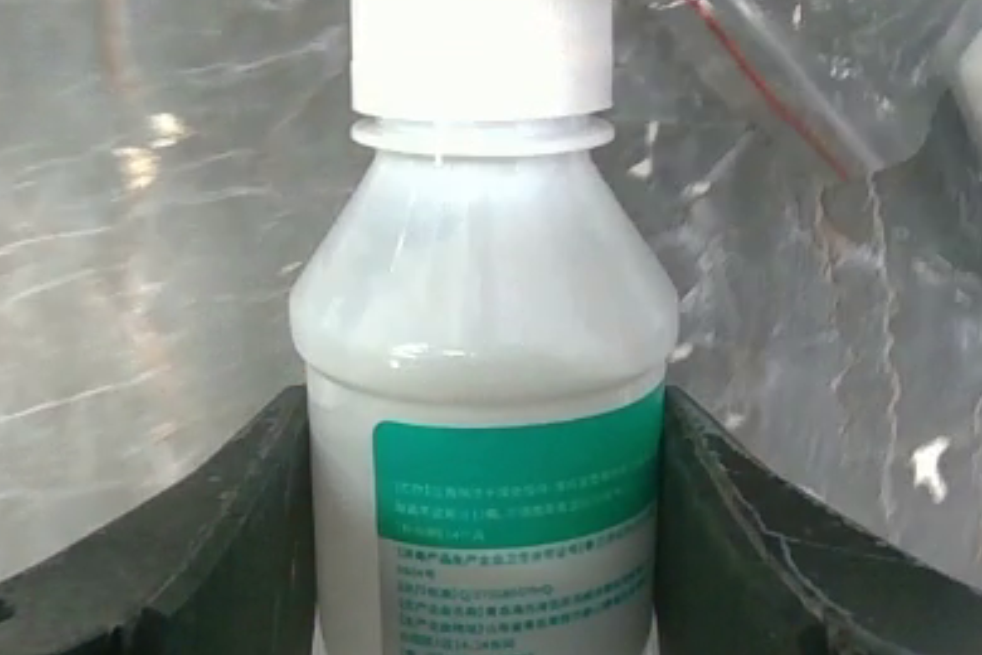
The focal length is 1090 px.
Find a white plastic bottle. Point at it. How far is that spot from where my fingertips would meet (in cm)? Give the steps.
Where the fingertips would meet: pixel (486, 409), depth ≈ 15.0 cm
White plastic bottle: pixel (484, 293), depth ≈ 11.1 cm
Ahead = object depth - fingertip depth = 11.1 - 15.0 = -3.9 cm
Right of the fingertips ≈ 0.0 cm
Down from the fingertips ≈ -1.6 cm
Straight-line distance = √(ahead² + right² + down²) = √((-3.9)² + 0.0² + (-1.6)²) = 4.2 cm
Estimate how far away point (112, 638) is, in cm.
6.7
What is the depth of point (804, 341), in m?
0.186
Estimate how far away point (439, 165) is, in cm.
11.4
